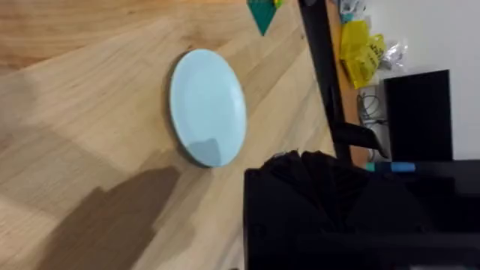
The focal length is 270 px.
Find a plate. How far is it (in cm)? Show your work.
Location: (208, 106)
Endpoints: (206, 49), (206, 167)
Apparent size = 167 − 49 = 118 px
Actual size ≈ 11.4 cm
Depth = focal length × actual size ÷ apparent size = 270 × 11.4 ÷ 118 = 26.1 cm
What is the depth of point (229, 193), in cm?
29.2
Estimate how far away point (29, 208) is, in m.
0.141
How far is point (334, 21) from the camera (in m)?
1.610
